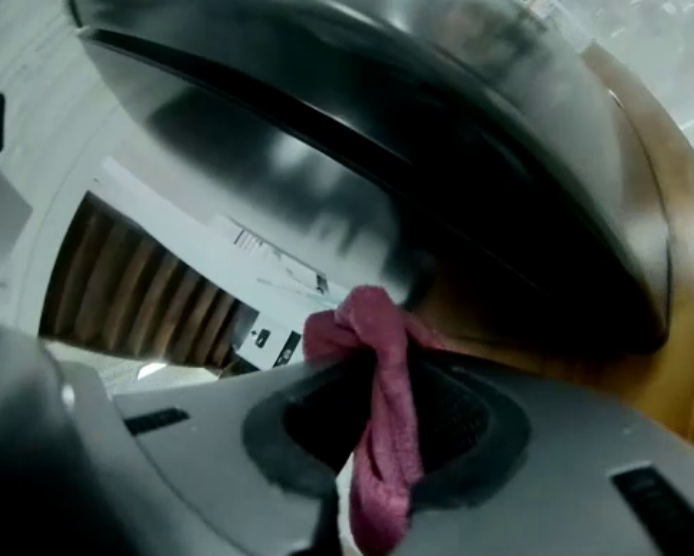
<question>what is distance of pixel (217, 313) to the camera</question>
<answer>2.51 metres.</answer>
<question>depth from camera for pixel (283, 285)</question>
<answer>1.38 metres.</answer>
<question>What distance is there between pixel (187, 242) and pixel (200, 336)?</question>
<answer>1.94 metres.</answer>
